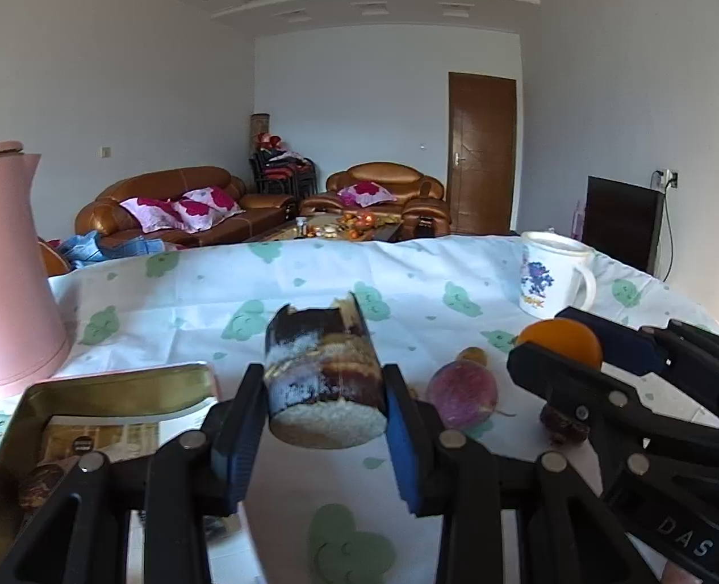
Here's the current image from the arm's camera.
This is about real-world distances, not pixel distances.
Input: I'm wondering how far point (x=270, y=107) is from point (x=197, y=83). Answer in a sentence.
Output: I get 1.30 m.
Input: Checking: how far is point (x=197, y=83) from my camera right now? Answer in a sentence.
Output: That's 2.98 m.
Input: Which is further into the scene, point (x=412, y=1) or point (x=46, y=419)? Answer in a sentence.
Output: Point (x=412, y=1) lies farther out.
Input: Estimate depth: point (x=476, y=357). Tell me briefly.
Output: Approximately 0.29 m.
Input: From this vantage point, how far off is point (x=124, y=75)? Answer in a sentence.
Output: Its depth is about 2.03 m.
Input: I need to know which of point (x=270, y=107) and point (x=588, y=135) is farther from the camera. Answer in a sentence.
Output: That's point (x=270, y=107).
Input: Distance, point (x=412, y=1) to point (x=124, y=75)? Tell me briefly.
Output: Roughly 3.05 m.
